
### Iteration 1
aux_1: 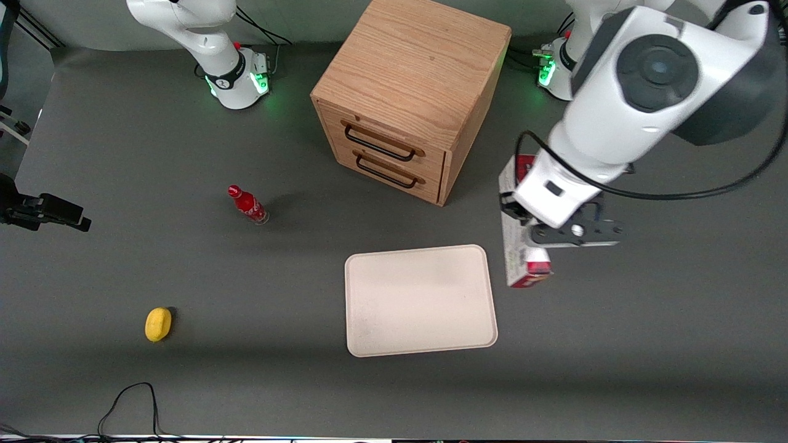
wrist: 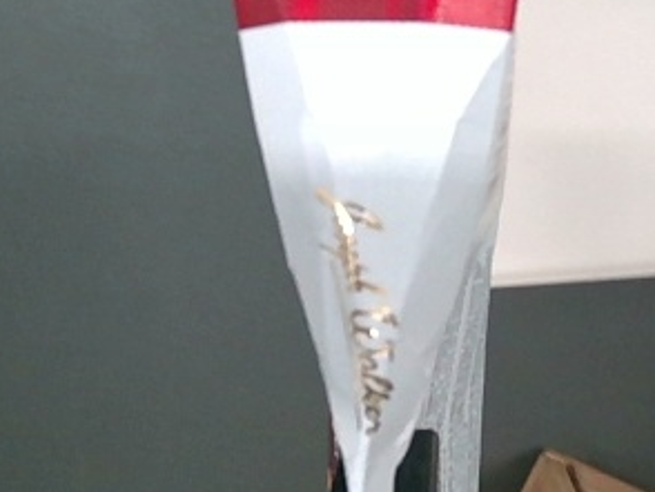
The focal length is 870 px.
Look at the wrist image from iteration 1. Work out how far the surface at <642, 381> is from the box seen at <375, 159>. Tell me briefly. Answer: They're about 19.5 in apart.
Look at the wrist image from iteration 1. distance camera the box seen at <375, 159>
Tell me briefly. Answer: 5.0 in or so.

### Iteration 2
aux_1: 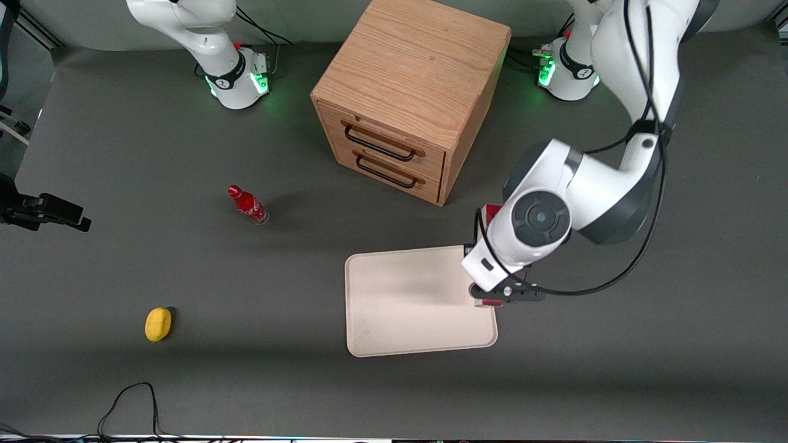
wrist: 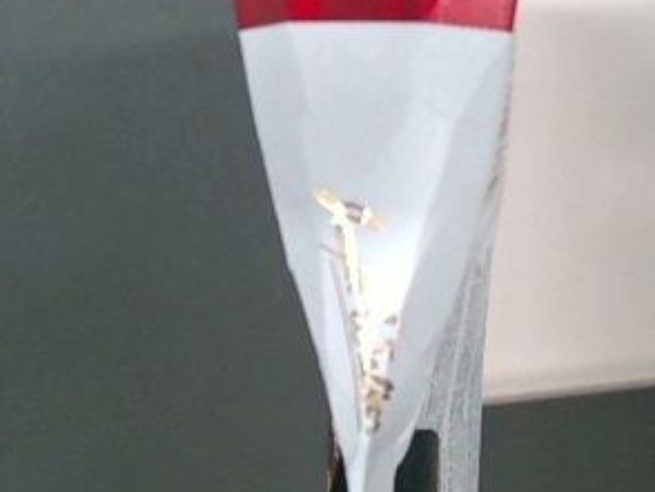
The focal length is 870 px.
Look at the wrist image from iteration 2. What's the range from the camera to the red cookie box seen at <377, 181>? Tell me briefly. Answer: 5.0 in or so.
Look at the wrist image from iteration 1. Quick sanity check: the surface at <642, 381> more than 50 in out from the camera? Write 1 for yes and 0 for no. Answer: 0
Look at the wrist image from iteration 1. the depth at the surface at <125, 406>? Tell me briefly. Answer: Roughly 23.6 in from the viewpoint.
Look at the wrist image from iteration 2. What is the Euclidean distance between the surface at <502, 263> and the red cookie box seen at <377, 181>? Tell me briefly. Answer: That's roughly 9.6 in.
